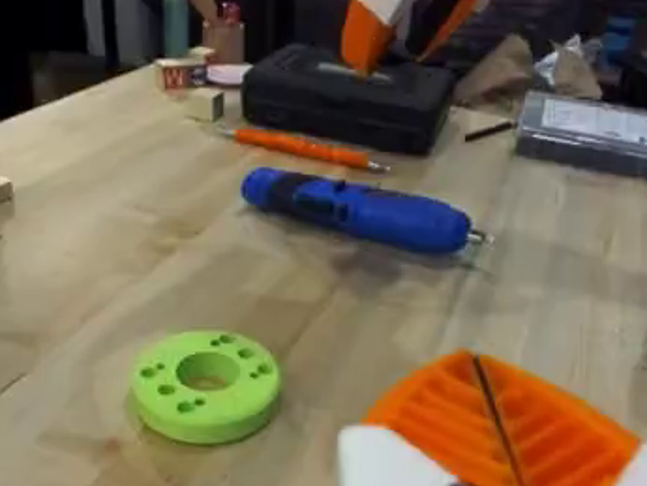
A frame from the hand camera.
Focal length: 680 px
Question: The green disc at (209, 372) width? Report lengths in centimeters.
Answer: approx. 8.6 cm

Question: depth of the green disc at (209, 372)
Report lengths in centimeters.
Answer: approx. 42.8 cm

